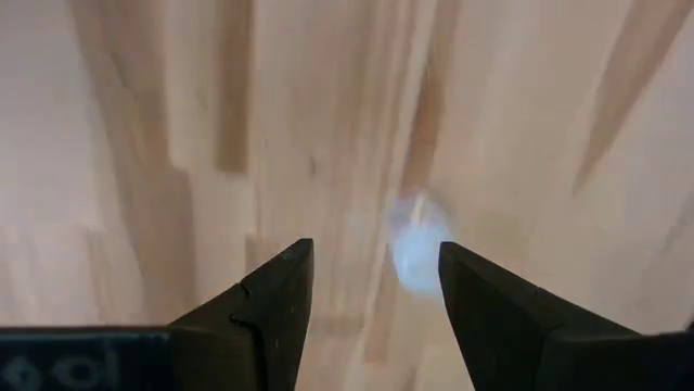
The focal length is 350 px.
| depth of the loose pill bottle at (418, 249) (cm) | 22.1 |
| depth reading for point (185, 113) (cm) | 18.8 |
| depth to point (621, 200) (cm) | 21.0 |
| point (632, 293) camera distance (cm) | 23.5 |
| depth reading for point (342, 166) (cm) | 20.1 |
| lens-to-point (137, 147) distance (cm) | 19.5 |
| viewer distance to point (588, 133) (cm) | 19.5 |
| point (260, 27) depth from viewpoint (cm) | 17.3 |
